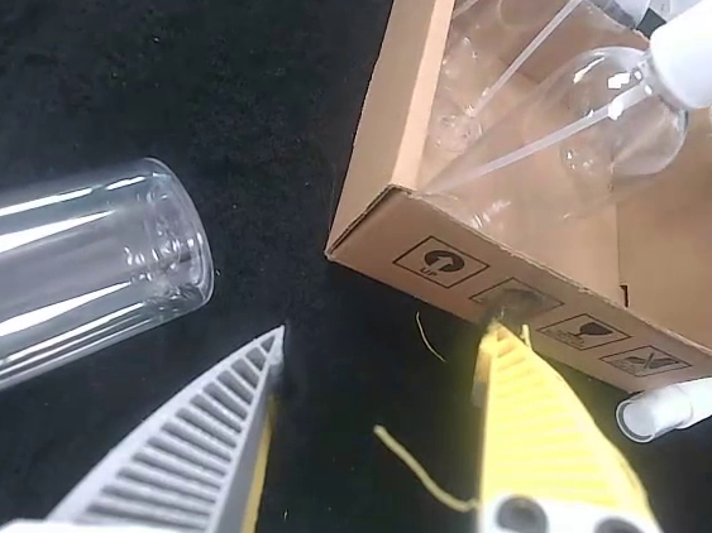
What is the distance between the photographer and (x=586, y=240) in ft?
0.888

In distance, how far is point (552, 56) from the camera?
0.281 metres

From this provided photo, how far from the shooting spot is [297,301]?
19.4 cm

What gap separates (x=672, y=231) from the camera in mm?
253

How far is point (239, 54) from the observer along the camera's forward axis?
0.740 ft

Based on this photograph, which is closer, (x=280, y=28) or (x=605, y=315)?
(x=605, y=315)

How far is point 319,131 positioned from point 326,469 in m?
0.127

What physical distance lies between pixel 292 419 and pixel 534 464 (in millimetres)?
102

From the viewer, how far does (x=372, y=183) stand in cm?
17.8

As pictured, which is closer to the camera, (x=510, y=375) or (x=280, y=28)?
(x=510, y=375)

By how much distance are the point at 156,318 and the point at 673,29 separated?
151mm

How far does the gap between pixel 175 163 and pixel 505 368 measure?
13.3cm

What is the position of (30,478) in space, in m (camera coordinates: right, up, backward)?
(-0.080, -0.052, -0.143)

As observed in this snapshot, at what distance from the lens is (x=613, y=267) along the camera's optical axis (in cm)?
27.1

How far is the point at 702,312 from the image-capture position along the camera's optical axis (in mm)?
224

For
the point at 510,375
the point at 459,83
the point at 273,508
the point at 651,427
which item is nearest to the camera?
the point at 510,375

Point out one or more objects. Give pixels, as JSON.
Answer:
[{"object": "bare bottle", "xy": [81, 272]}]

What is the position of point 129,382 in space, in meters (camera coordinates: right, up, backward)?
(-0.063, -0.032, -0.162)
